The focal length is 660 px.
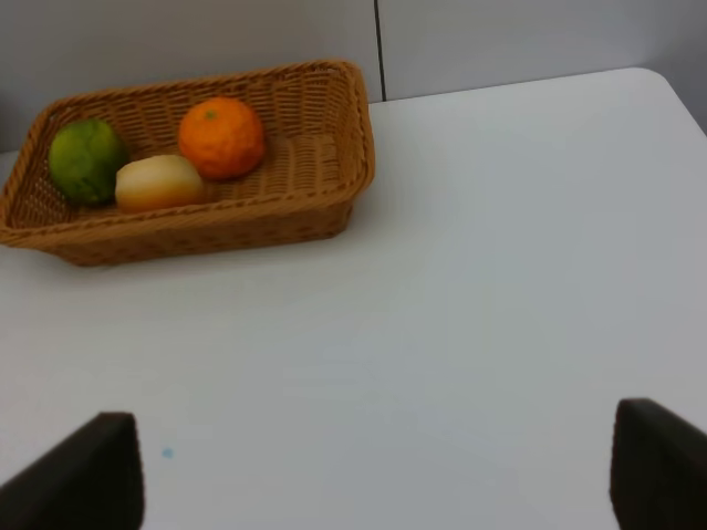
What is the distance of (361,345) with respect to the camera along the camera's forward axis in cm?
46.8

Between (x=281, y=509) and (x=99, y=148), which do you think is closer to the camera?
(x=281, y=509)

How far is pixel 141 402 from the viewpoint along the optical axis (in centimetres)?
45.8

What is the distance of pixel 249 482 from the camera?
0.41m

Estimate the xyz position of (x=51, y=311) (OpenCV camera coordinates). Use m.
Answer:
(-0.238, 0.037, 0.530)

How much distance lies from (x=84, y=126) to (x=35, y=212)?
0.08 metres

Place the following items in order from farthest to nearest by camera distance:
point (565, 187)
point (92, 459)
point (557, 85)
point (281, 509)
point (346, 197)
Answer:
1. point (557, 85)
2. point (565, 187)
3. point (346, 197)
4. point (281, 509)
5. point (92, 459)

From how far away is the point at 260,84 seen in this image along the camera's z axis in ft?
2.02

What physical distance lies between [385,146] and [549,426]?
321mm

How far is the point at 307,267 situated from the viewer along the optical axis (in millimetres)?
531

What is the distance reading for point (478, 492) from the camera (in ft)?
1.25

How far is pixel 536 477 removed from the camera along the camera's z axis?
0.39 meters

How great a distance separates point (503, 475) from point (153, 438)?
223 mm

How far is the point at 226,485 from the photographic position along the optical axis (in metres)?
0.41

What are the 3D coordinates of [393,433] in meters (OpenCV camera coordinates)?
(0.025, 0.105, 0.416)

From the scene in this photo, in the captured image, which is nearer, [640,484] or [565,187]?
[640,484]

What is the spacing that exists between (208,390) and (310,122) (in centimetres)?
29.0

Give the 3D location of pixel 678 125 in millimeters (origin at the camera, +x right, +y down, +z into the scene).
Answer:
(288, -123, 597)

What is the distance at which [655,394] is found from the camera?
412 millimetres

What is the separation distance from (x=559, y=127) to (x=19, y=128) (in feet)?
1.72

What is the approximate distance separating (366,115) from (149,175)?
0.18 meters

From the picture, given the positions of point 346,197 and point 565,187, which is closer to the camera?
point 346,197

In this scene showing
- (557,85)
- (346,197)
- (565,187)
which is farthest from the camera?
(557,85)
